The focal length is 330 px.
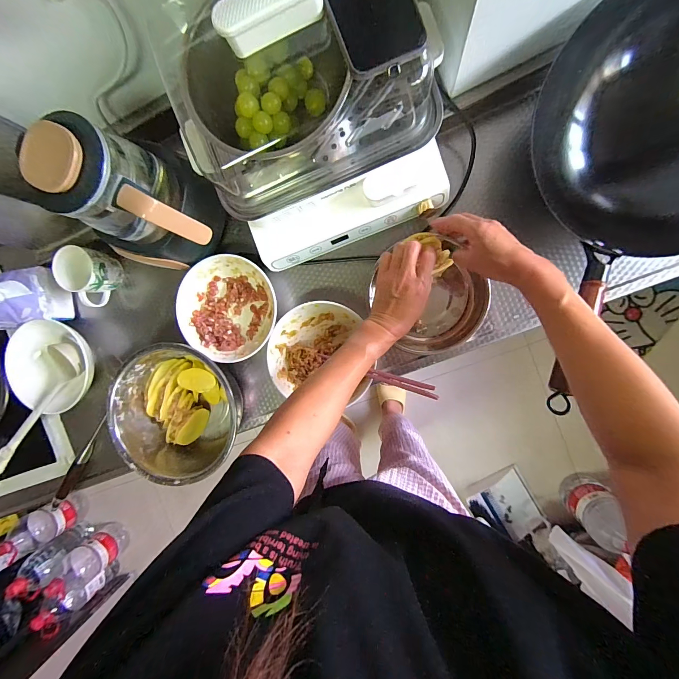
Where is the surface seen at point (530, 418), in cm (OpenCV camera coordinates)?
(78.8, 32.6, 136.3)

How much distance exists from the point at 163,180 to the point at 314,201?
0.784 feet

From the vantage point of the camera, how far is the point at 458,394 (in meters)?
1.455

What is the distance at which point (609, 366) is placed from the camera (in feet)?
1.072

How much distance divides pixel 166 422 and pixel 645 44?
2.833ft

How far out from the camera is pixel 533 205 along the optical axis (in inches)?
21.02

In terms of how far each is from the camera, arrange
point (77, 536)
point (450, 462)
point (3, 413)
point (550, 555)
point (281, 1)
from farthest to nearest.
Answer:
1. point (77, 536)
2. point (450, 462)
3. point (550, 555)
4. point (3, 413)
5. point (281, 1)

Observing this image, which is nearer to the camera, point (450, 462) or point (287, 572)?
point (287, 572)

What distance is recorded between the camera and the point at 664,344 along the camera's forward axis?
4.508ft

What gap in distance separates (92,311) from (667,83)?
0.983m

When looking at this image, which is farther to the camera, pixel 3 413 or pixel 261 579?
pixel 3 413

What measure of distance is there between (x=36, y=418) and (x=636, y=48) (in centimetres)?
108.2

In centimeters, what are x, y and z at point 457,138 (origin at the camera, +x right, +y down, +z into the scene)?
(19.5, -33.3, 54.7)

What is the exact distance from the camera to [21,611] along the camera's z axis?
4.514 feet

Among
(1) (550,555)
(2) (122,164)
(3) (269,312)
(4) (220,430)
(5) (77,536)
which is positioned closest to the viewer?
(2) (122,164)

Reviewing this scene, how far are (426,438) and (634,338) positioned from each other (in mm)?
871

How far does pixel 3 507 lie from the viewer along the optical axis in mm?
815

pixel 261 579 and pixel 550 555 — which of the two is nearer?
pixel 261 579

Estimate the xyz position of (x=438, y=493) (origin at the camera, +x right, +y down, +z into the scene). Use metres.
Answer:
(0.180, 0.281, 0.602)

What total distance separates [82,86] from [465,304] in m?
0.689

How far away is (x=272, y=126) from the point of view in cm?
40.1

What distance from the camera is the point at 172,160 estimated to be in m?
0.503

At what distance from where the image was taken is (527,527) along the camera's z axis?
4.260 feet
